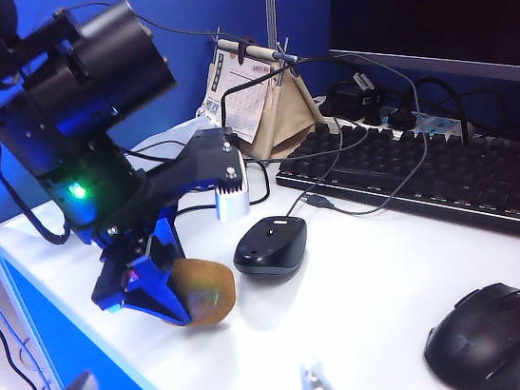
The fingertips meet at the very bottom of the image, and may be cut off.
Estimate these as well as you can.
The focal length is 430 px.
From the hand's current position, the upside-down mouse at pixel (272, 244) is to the right.
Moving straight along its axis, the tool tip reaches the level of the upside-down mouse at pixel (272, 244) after 26 cm.
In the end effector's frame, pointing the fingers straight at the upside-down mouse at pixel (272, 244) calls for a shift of 3 cm right and 16 cm down.
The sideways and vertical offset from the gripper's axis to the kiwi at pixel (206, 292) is 2 cm left and 15 cm down.
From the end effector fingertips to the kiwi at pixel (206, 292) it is 24 cm.
